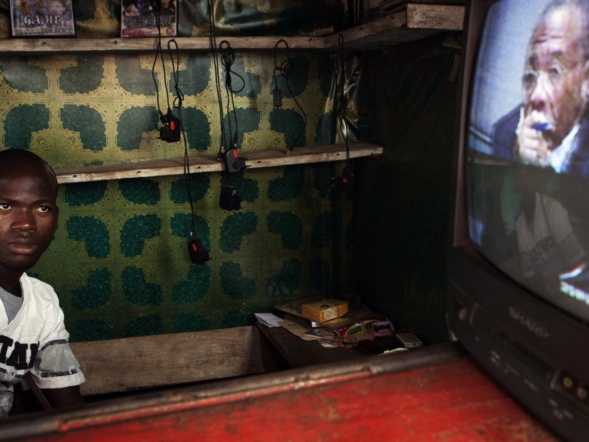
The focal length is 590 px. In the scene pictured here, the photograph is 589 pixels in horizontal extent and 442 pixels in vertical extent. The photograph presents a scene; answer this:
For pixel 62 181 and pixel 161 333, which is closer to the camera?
pixel 62 181

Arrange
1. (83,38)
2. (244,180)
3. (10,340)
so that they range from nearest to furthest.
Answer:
(10,340) → (83,38) → (244,180)

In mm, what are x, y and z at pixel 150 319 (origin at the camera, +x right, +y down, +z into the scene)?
(-865, 591, 3541)

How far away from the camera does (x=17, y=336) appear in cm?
193

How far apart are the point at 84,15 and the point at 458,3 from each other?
1.92 m

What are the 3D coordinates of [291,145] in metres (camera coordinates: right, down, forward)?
(-0.02, -0.45, 3.51)

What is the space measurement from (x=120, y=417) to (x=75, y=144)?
102 inches

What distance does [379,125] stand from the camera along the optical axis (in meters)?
3.29

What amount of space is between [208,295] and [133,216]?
66 cm

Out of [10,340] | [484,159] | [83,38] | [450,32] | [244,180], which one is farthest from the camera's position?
[244,180]

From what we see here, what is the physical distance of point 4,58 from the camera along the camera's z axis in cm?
307

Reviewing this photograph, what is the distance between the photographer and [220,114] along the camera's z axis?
3360 millimetres

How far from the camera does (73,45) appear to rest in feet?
9.11

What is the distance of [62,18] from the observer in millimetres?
3010

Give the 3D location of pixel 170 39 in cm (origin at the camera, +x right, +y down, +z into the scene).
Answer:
(-61, -90, 292)

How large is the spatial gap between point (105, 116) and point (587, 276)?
2890mm

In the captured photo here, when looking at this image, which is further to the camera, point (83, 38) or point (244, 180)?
point (244, 180)

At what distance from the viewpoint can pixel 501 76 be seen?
101 cm

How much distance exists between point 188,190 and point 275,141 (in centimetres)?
60

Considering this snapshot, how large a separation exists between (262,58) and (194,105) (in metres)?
0.47

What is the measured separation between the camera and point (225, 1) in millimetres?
3246

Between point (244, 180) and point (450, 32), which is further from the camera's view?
point (244, 180)

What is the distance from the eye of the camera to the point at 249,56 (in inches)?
132
